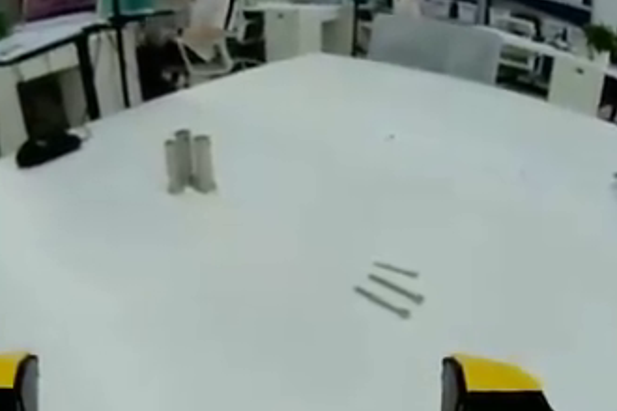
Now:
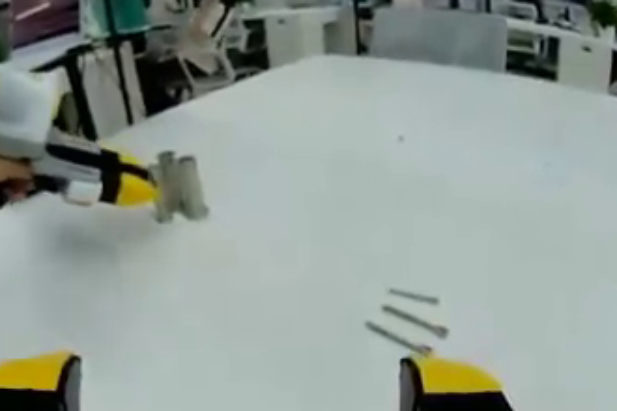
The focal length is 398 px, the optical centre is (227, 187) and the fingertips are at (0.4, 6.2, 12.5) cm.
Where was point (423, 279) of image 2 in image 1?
[408, 260]
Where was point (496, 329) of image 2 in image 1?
[478, 316]
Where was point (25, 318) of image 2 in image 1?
[41, 271]
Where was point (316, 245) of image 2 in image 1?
[314, 224]
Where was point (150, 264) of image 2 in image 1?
[161, 232]
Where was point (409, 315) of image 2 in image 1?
[391, 284]
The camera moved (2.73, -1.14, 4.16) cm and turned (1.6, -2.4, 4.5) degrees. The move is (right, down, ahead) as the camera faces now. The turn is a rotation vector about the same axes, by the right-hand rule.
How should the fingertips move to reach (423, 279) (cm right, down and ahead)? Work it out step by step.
Match in image 1: (408, 260)
Lens distortion: too large to triangulate
Depth ≈ 27.9 cm
Right of the camera ≈ 15.3 cm
Down from the camera ≈ 7.2 cm
From the fingertips = (right, down, depth) - fingertips = (15.3, 7.2, 27.9) - (0.4, 6.2, 12.5) = (14.9, 1.0, 15.4) cm
Would the fingertips close on that exact spot? no
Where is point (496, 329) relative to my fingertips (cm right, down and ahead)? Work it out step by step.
Match in image 1: (478, 316)
Lens distortion: too large to triangulate
Depth ≈ 21.7 cm
Right of the camera ≈ 18.7 cm
Down from the camera ≈ 9.9 cm
From the fingertips = (right, down, depth) - fingertips = (18.7, 9.9, 21.7) - (0.4, 6.2, 12.5) = (18.3, 3.7, 9.2) cm
Would the fingertips close on that exact spot? no
